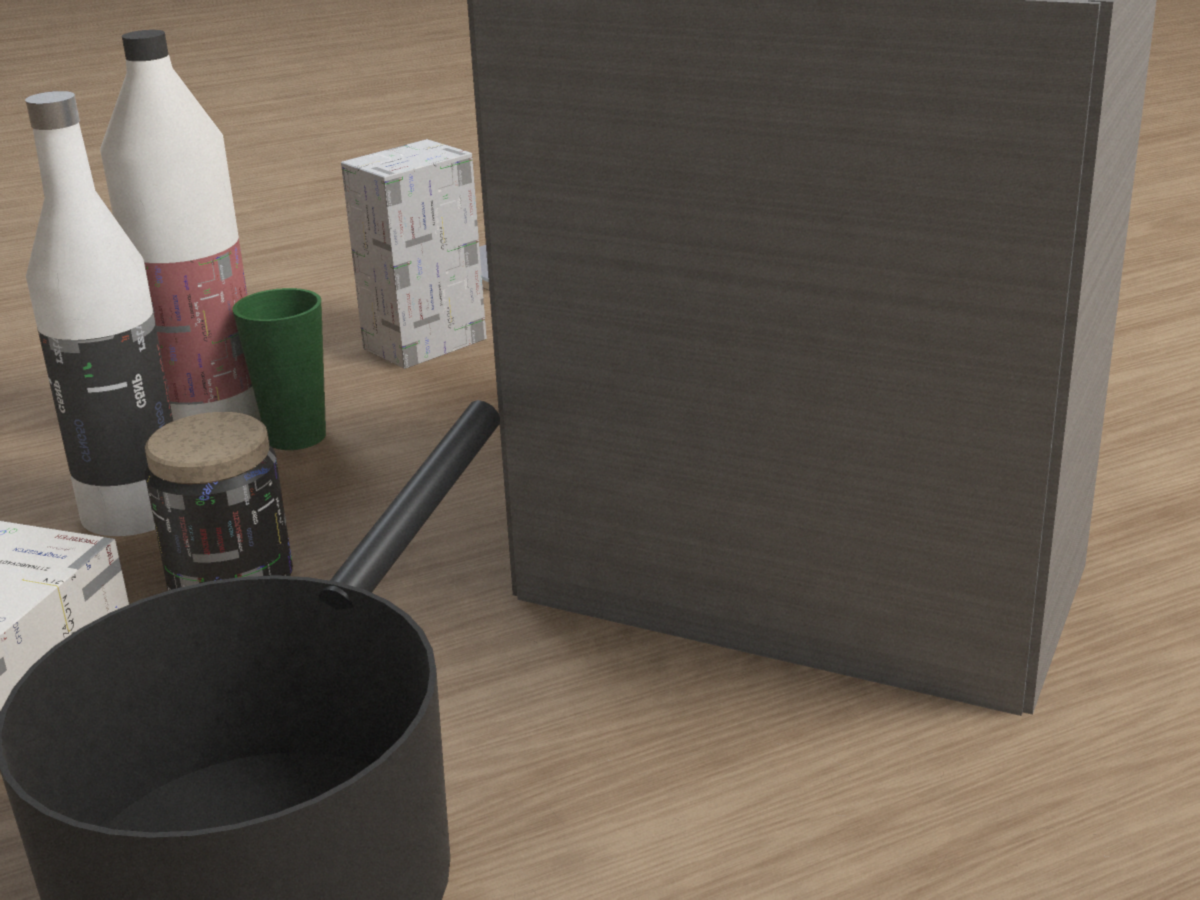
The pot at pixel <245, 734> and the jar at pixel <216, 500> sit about 16.8cm from each other.
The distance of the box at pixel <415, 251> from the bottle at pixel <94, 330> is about 33.9cm.
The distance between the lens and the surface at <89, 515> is 106.9cm.
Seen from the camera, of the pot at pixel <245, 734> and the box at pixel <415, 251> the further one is the box.
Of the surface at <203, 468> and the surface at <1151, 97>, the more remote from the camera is the surface at <1151, 97>.
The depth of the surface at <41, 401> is 127.8cm.
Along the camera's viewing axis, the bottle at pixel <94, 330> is 100.0cm out.
